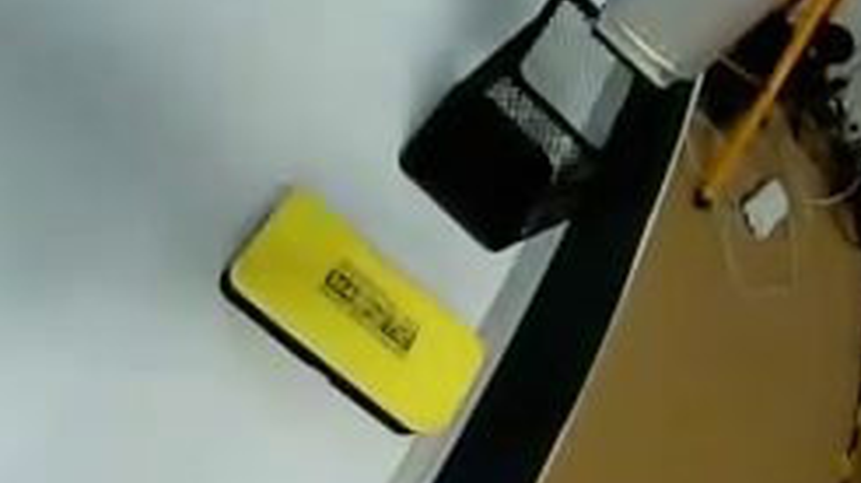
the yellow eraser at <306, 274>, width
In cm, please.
5.3 cm
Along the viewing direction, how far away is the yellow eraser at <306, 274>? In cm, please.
29.1 cm
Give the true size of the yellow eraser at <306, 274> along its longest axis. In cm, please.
11.0 cm
